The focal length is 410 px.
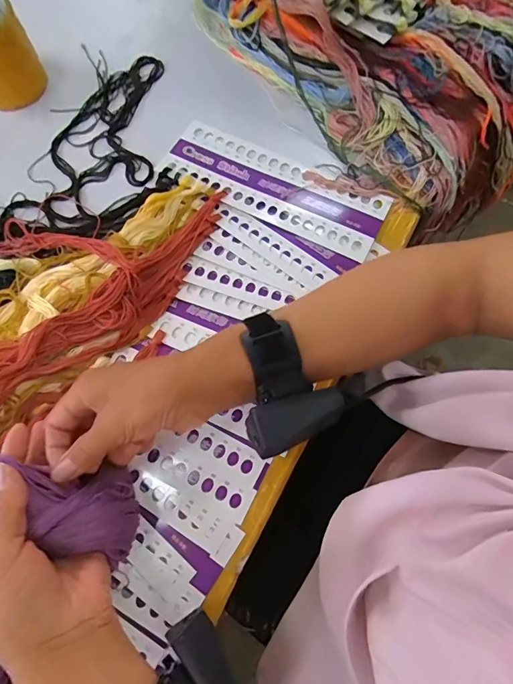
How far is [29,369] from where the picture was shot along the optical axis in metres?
0.357

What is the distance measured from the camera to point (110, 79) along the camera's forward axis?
0.493 meters

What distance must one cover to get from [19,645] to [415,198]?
48.1 centimetres

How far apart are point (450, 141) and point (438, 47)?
8.9 cm

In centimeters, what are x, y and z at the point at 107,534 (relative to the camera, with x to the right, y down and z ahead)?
(-10.7, 13.8, 29.4)

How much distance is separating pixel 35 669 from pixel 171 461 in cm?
15.9

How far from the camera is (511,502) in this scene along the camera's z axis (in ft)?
0.608

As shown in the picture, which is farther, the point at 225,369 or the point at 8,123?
the point at 8,123

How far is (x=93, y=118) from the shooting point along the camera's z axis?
478mm

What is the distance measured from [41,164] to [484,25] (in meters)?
0.478

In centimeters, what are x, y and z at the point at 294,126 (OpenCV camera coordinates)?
(4.3, -24.4, 46.4)

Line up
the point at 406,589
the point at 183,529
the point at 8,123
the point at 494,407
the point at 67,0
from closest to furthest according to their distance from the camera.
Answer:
the point at 494,407, the point at 406,589, the point at 183,529, the point at 8,123, the point at 67,0

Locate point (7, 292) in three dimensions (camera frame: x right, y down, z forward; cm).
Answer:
(-23.6, -4.7, 38.8)

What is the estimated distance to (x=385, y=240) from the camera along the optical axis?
41.8 cm

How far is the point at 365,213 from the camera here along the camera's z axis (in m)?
0.425

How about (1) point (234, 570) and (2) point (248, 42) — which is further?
(2) point (248, 42)

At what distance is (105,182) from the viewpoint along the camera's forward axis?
0.448 meters

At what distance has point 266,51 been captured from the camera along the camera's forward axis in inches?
19.40

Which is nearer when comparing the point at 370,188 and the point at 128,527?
the point at 128,527

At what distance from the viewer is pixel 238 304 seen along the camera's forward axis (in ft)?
1.310

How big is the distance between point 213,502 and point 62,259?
0.903 feet

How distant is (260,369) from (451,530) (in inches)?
5.70

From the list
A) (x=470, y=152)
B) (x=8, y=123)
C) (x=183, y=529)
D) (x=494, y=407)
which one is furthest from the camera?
(x=8, y=123)
